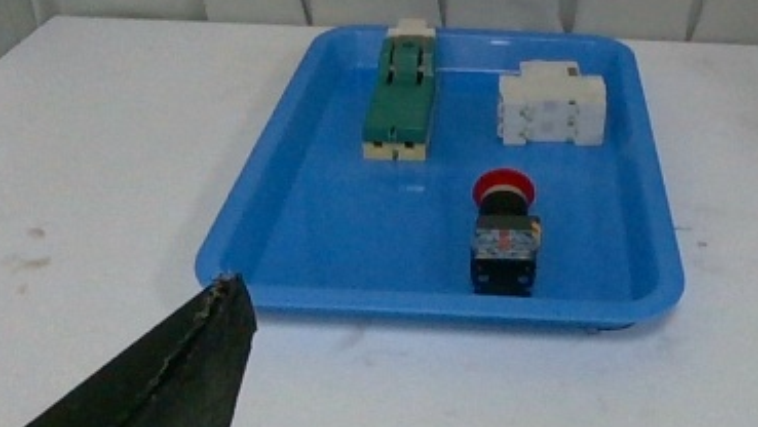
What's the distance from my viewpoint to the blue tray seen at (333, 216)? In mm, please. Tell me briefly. It's 531 millimetres away.
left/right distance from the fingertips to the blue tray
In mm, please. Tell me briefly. Maybe 113 millimetres to the left.
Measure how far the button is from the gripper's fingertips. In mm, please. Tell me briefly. That's about 366 millimetres.
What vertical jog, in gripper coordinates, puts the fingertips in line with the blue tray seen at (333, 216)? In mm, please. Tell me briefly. Move 253 millimetres down.
